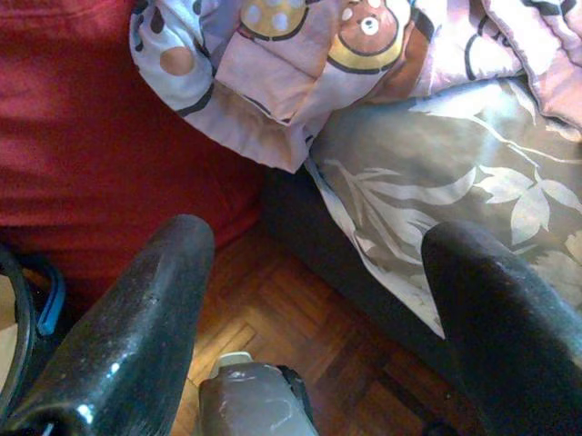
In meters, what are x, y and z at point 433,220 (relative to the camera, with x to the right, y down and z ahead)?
(0.140, 0.002, 0.350)

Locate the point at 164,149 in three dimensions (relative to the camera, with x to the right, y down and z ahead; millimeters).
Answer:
(-145, -81, 425)

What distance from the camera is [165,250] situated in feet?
0.255

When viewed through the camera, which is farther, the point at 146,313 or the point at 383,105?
the point at 383,105

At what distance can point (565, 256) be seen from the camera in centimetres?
29.4

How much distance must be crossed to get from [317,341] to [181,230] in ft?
1.896

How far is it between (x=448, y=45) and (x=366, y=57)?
0.248 feet

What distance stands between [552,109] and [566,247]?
118 millimetres

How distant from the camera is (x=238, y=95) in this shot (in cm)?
33.7

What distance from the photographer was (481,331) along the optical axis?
2.95 inches

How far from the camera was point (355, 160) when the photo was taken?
1.221ft

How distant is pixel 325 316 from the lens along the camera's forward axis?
0.643 m

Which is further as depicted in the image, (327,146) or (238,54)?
(327,146)

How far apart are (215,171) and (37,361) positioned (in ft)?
0.966

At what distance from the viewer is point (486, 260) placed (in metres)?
0.077

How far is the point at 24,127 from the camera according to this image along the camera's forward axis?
0.322m

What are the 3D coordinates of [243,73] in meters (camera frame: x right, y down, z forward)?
(-0.039, -0.124, 0.310)

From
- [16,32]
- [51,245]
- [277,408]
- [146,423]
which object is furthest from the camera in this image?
[51,245]

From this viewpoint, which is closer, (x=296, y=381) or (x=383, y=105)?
(x=296, y=381)

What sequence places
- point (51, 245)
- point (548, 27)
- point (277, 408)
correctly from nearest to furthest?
point (277, 408) < point (548, 27) < point (51, 245)

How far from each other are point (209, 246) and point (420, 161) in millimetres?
279

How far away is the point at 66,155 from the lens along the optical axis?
1.199ft

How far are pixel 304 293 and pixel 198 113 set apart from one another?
1.324 feet
